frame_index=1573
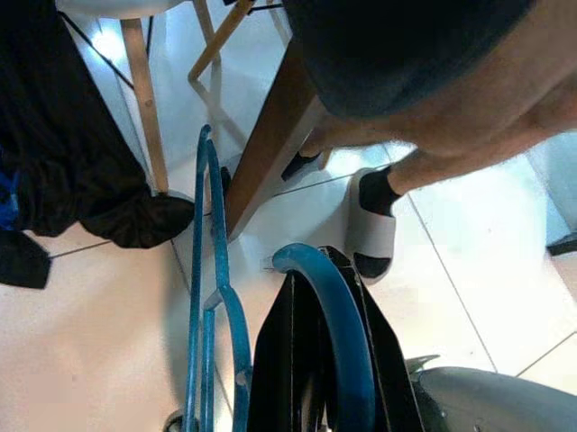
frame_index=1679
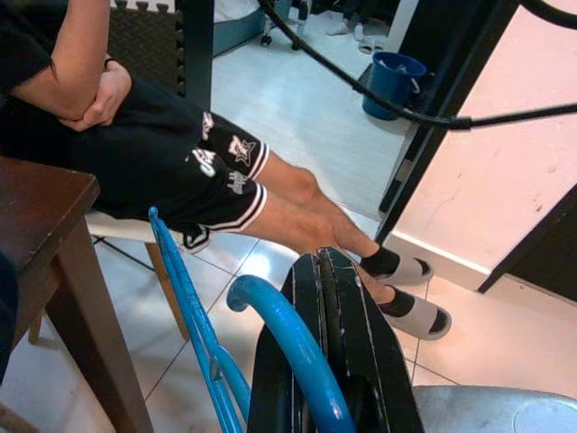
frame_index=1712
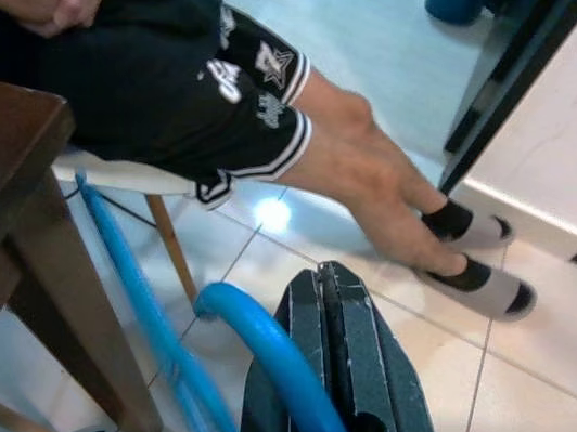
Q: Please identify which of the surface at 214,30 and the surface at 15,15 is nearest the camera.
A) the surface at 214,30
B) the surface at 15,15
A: B)
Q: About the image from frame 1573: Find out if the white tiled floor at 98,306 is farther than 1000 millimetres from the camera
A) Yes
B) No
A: B)
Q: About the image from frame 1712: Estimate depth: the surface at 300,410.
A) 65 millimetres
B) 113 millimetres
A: A)
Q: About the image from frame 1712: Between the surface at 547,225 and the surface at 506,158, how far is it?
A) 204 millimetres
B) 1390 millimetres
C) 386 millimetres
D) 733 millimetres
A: A)
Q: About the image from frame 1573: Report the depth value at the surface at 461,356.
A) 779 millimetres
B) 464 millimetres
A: A)
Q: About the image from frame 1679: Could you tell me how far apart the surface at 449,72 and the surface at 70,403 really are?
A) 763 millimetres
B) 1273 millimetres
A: B)
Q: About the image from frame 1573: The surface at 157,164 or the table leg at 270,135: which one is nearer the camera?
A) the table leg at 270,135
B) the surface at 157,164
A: A)
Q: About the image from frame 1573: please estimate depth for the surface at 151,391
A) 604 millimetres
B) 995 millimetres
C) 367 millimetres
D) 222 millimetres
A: A)
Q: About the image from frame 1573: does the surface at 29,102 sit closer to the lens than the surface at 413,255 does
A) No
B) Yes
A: B)
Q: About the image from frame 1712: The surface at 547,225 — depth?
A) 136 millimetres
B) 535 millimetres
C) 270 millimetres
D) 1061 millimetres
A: D)
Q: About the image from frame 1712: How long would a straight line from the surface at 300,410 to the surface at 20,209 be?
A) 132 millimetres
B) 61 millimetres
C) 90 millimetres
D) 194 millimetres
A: D)
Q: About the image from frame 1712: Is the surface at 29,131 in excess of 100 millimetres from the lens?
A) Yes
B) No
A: A)
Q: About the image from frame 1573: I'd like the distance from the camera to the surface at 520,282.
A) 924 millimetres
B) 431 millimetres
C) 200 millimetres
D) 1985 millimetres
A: A)
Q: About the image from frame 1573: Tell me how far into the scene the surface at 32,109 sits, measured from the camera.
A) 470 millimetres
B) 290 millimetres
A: A)
